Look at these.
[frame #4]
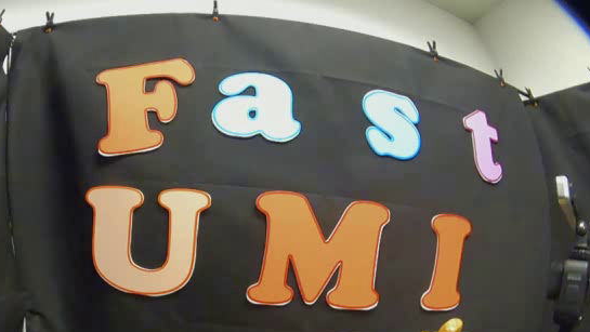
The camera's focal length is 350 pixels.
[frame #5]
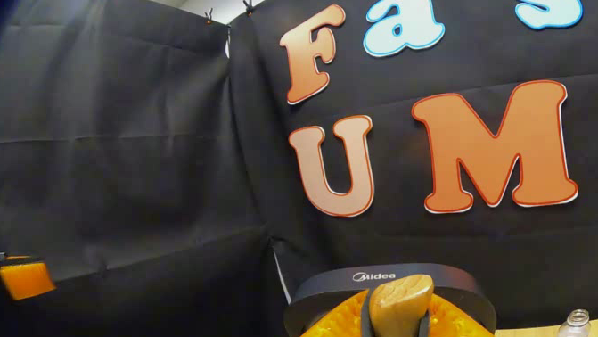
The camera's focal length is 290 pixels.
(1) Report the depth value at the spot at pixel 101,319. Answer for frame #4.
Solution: about 0.727m
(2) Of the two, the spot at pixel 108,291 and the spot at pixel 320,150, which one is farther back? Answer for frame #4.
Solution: the spot at pixel 320,150
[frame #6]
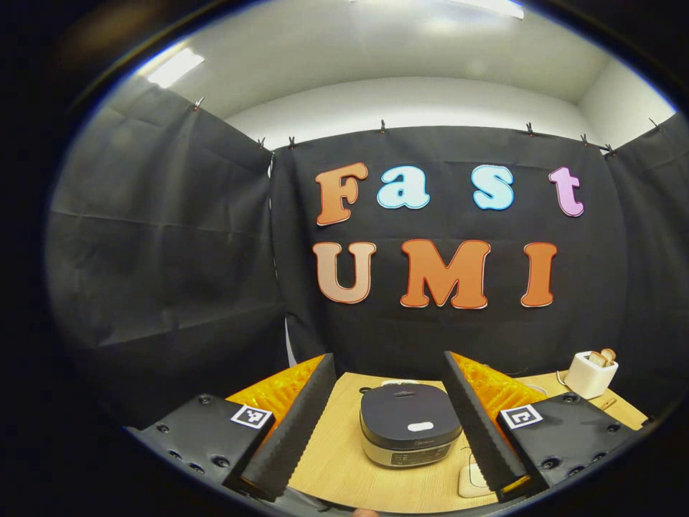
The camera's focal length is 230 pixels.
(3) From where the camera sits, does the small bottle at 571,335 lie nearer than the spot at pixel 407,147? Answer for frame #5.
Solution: yes
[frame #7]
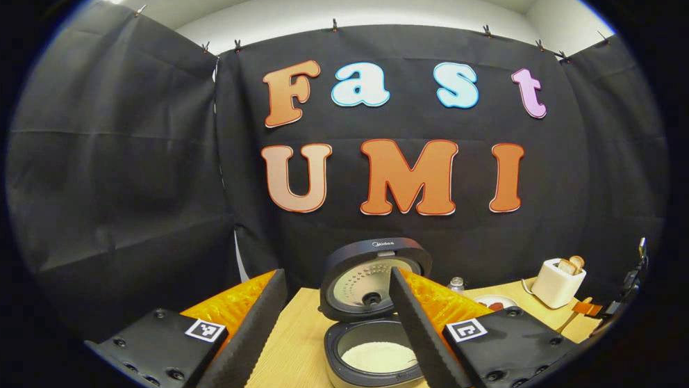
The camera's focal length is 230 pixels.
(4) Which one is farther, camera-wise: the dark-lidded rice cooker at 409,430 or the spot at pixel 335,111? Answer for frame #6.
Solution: the spot at pixel 335,111
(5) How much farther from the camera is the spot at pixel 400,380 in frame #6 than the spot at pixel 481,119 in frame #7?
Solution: 0.120m
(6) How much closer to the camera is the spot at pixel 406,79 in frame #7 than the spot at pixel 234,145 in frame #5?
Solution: 0.307m
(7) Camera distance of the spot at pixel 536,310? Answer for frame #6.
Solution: about 0.692m
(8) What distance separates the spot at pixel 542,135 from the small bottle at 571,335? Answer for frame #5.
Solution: about 0.480m
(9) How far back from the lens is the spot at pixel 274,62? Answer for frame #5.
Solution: about 0.942m
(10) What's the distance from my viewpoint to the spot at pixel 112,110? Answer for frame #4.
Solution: about 0.844m
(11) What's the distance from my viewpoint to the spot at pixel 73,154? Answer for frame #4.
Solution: about 0.799m
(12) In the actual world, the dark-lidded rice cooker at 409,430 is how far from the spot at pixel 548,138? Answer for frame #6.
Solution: about 1.474m
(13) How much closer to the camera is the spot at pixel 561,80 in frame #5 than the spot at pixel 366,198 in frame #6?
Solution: 0.619m
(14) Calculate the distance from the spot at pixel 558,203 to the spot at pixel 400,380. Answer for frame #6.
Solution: about 1.157m
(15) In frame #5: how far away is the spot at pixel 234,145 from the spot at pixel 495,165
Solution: about 0.881m
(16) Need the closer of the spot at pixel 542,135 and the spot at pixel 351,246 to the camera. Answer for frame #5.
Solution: the spot at pixel 542,135
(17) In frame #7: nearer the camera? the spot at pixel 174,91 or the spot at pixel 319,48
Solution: the spot at pixel 174,91
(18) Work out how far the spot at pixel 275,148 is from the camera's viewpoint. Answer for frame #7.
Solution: about 0.897m
